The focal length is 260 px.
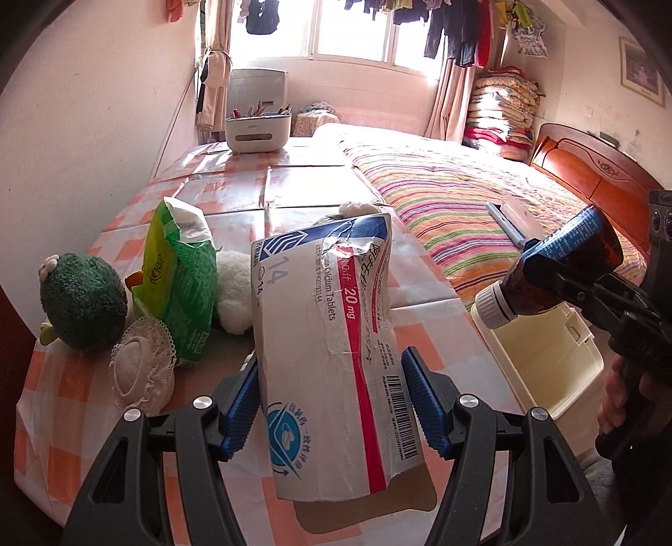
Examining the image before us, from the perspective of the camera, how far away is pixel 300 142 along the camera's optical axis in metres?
0.830

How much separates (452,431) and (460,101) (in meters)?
3.067

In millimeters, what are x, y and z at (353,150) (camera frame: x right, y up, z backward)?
(64, 486, -846)

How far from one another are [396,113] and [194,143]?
211.0 cm

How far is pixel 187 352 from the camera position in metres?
0.171

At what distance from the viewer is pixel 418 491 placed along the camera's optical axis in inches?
5.18

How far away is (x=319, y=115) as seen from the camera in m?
1.889

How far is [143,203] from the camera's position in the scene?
42.4 centimetres

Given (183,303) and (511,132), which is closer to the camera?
(183,303)

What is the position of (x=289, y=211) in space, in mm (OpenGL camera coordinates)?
(-77, 123, -412)

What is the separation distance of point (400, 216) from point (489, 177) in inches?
24.66

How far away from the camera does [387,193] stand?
56.0 cm

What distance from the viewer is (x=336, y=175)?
0.565 m

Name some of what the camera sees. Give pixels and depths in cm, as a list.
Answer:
- white plush (233, 290): 20.3 cm
- bed (462, 198): 53.6 cm
- cream bin (546, 361): 30.9 cm
- white holder (257, 132): 63.7 cm
- table (294, 185): 50.0 cm
- crumpled tablet box (328, 336): 8.6 cm

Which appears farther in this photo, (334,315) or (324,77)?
(324,77)

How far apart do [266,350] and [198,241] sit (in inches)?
5.90

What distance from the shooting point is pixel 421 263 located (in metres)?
0.331

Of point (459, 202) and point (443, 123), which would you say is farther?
point (443, 123)
